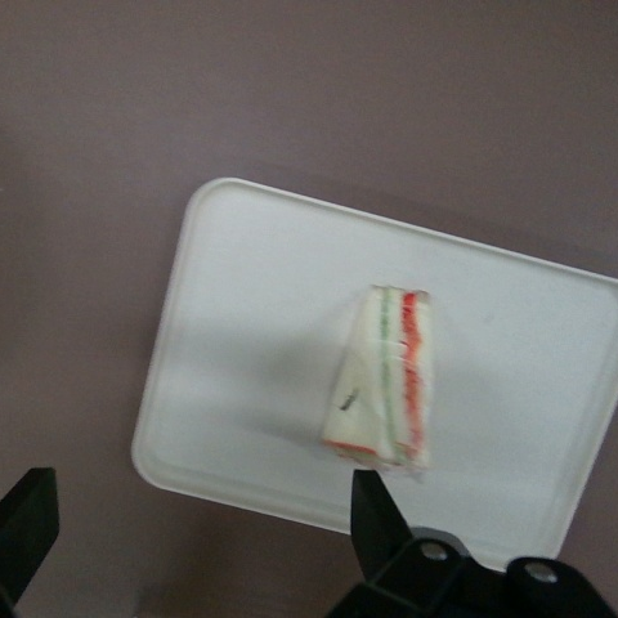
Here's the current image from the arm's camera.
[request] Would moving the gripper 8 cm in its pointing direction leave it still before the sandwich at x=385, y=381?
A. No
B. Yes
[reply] B.
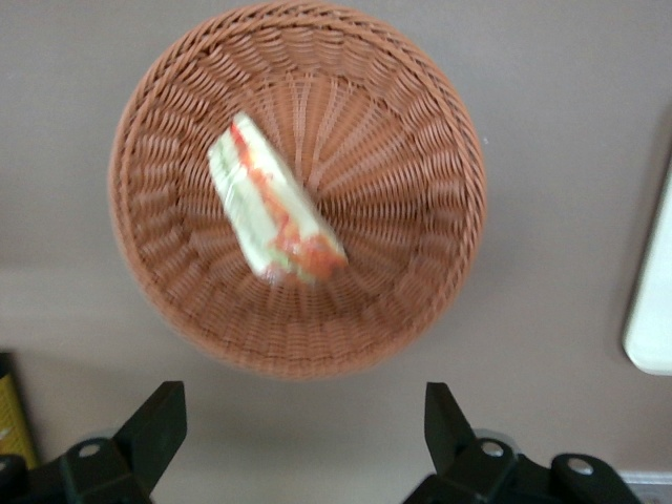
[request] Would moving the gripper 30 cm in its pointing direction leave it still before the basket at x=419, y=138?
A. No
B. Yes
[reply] A.
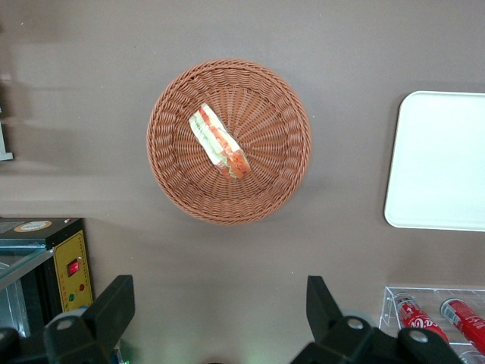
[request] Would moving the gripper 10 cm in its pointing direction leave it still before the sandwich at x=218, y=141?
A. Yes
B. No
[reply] A.
